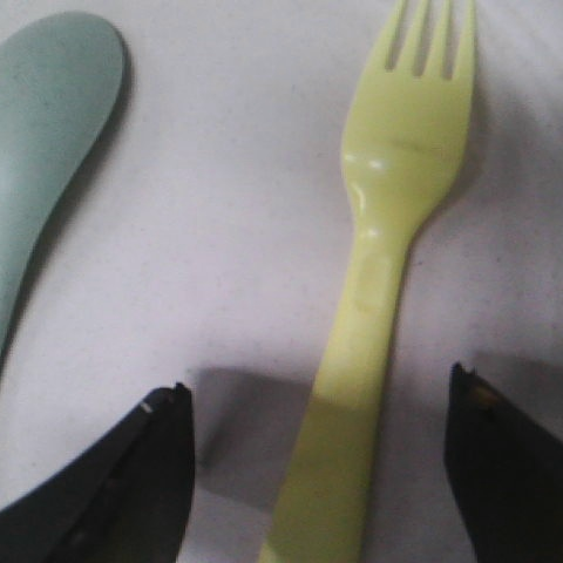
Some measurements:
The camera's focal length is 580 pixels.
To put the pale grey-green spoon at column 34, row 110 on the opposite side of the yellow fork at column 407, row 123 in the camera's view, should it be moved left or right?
right
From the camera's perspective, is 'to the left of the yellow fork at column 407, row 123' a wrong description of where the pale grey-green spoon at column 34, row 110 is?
no
